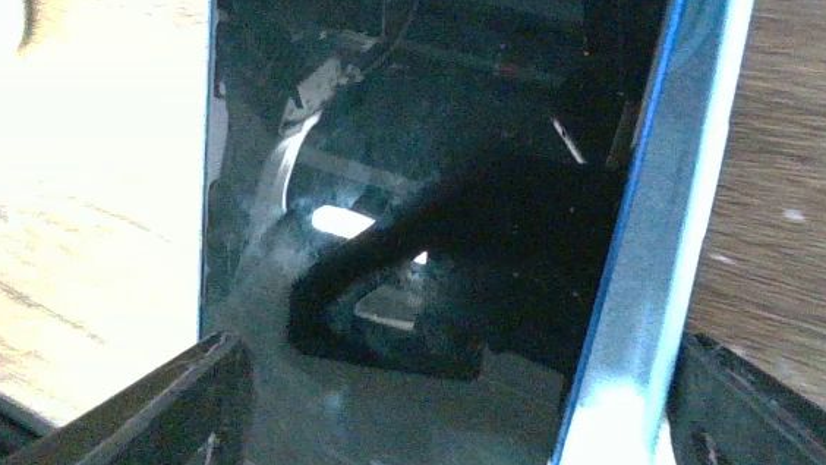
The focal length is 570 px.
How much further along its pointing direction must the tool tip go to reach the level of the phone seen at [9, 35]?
It's 2.4in.
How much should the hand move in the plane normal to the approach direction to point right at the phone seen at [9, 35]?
Go 4.2in to the left and 1.6in up.
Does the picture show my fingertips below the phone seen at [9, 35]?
Yes.
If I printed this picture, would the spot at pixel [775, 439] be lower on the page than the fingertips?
Yes.
